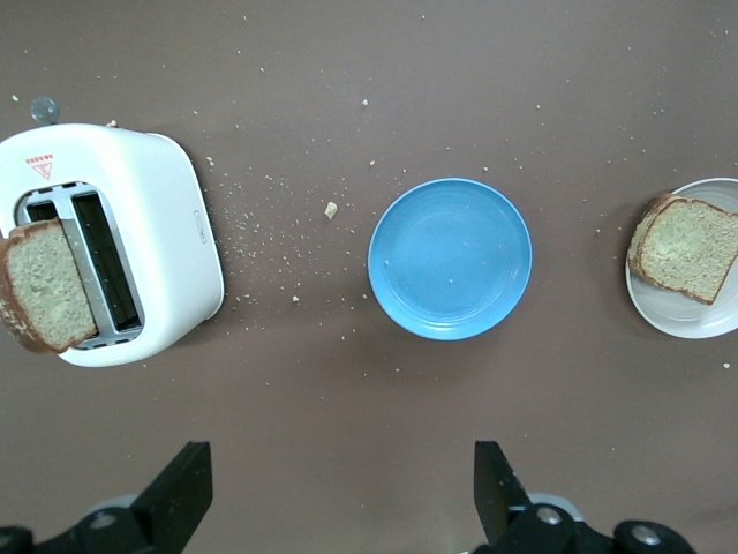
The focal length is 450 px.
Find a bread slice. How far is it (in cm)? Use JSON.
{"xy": [44, 306], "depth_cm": 36.2}
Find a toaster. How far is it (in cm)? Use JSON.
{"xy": [121, 189], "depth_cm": 38.9}
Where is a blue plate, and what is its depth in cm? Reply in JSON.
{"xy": [450, 247], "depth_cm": 55.3}
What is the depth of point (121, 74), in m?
0.516
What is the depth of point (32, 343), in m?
0.351
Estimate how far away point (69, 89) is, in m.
0.520
